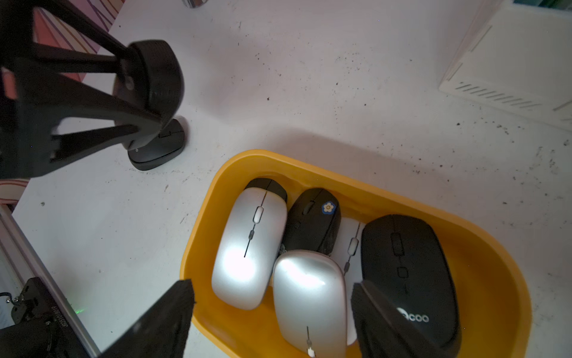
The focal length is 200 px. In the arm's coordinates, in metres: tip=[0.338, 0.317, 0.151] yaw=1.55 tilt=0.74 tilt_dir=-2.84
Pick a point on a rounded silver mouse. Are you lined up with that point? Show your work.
Rounded silver mouse: pixel (309, 294)
Spot straight below the gripper: (302, 267)
Offset right in the picture ≈ 0.005 m
Offset up in the picture ≈ -0.019 m
Picture right, in the arm's axes = (cos(yaw), sin(yaw)) = (cos(1.55), sin(1.55)) = (0.021, 1.000)
Picture up, in the arm's axes = (-sin(yaw), cos(yaw)) = (-1.000, 0.021)
Move = offset right × picture right + offset up × picture up = 0.005 × (0.021, 1.000) + (-0.019) × (-1.000, 0.021) = (0.019, 0.005) m
Goal = tip + move = (0.338, 0.317) + (0.019, 0.005) = (0.357, 0.322) m
Distance to move = √(0.019² + 0.005²) = 0.01965 m
Lined up (within 0.02 m)? 0.01965 < 0.02, so yes
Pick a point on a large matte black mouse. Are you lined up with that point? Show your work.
Large matte black mouse: pixel (408, 269)
Spot straight below the gripper: (302, 267)
Offset right in the picture ≈ 0.078 m
Offset up in the picture ≈ 0.001 m
Picture right, in the arm's axes = (cos(yaw), sin(yaw)) = (cos(1.55), sin(1.55)) = (0.021, 1.000)
Picture up, in the arm's axes = (-sin(yaw), cos(yaw)) = (-1.000, 0.021)
Move = offset right × picture right + offset up × picture up = 0.078 × (0.021, 1.000) + 0.001 × (-1.000, 0.021) = (0.001, 0.078) m
Goal = tip + move = (0.338, 0.317) + (0.001, 0.078) = (0.339, 0.395) m
Distance to move = √(0.001² + 0.078²) = 0.078 m
Lined up (within 0.02 m)? 0.078 ≥ 0.02, so no
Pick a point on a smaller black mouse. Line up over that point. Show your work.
Smaller black mouse: pixel (312, 222)
Spot straight below the gripper: (302, 267)
Offset right in the picture ≈ 0.006 m
Offset up in the picture ≈ 0.034 m
Picture right, in the arm's axes = (cos(yaw), sin(yaw)) = (cos(1.55), sin(1.55)) = (0.021, 1.000)
Picture up, in the arm's axes = (-sin(yaw), cos(yaw)) = (-1.000, 0.021)
Move = offset right × picture right + offset up × picture up = 0.006 × (0.021, 1.000) + 0.034 × (-1.000, 0.021) = (-0.034, 0.007) m
Goal = tip + move = (0.338, 0.317) + (-0.034, 0.007) = (0.304, 0.324) m
Distance to move = √((-0.034)² + 0.007²) = 0.035 m
Lined up already (within 0.02 m)? 0.035 ≥ 0.02, so no
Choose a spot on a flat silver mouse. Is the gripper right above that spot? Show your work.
Flat silver mouse: pixel (250, 248)
Spot straight below the gripper: (302, 267)
Offset right in the picture ≈ -0.049 m
Offset up in the picture ≈ 0.012 m
Picture right, in the arm's axes = (cos(yaw), sin(yaw)) = (cos(1.55), sin(1.55)) = (0.021, 1.000)
Picture up, in the arm's axes = (-sin(yaw), cos(yaw)) = (-1.000, 0.021)
Move = offset right × picture right + offset up × picture up = -0.049 × (0.021, 1.000) + 0.012 × (-1.000, 0.021) = (-0.013, -0.049) m
Goal = tip + move = (0.338, 0.317) + (-0.013, -0.049) = (0.325, 0.268) m
Distance to move = √((-0.013)² + (-0.049)²) = 0.051 m
Lined up (within 0.02 m)? 0.051 ≥ 0.02, so no
